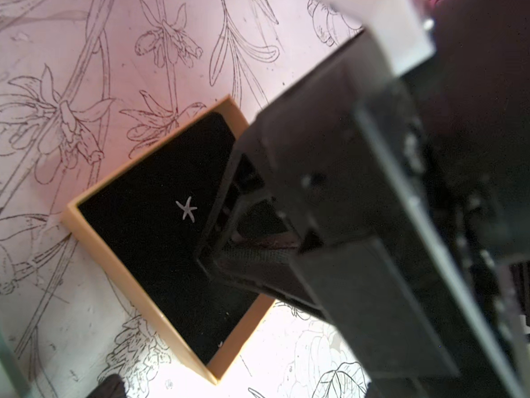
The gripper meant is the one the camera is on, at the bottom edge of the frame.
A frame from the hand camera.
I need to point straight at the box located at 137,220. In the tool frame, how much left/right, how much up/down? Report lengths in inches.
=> left: 1.7 in, up: 1.3 in
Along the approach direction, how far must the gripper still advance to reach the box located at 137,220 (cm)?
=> around 4.8 cm
